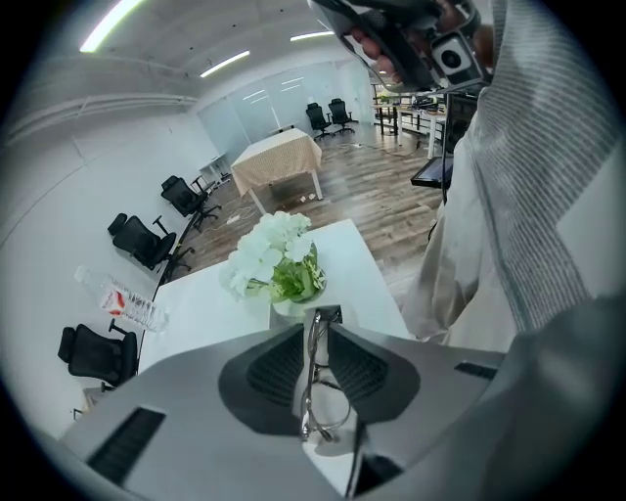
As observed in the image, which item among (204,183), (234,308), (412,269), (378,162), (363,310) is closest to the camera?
(363,310)

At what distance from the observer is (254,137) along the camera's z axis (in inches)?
139.97

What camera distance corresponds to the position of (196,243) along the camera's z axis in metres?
2.06

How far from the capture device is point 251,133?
3.47 m

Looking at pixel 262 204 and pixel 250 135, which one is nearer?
pixel 262 204

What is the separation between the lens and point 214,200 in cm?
307.2

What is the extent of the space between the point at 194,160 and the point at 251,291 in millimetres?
4700

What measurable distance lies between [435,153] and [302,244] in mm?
2923

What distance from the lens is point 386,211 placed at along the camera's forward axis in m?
1.24

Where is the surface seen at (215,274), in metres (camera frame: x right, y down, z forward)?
(-0.222, 0.056, 0.290)

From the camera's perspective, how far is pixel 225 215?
2.28 metres

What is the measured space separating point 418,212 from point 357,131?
362.6 centimetres

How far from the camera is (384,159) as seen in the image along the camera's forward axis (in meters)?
1.89

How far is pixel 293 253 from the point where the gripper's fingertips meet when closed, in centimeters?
7.1

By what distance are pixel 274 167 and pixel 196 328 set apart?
1.43 m

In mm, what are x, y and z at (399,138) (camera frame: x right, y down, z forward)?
(1754, -2321, 2389)

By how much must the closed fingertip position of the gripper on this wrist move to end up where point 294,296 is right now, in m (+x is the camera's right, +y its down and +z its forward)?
(-0.036, 0.012, 0.085)

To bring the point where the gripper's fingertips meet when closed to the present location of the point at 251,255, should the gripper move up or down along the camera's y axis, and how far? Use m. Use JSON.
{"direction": "up", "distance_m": 0.047}

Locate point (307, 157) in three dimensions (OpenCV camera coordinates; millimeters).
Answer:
(-73, -871, 1249)

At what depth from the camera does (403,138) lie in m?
2.38

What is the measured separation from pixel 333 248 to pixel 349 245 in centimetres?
2.9

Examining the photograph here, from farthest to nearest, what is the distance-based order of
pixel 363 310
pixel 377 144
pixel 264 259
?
1. pixel 377 144
2. pixel 363 310
3. pixel 264 259

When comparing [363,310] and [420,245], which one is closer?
[363,310]

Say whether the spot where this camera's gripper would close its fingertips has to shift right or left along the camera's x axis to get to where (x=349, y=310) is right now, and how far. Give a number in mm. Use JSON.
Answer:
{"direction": "right", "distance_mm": 35}

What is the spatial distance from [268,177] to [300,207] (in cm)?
50.9

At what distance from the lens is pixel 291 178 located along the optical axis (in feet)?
7.60

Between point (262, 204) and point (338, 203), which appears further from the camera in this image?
point (262, 204)
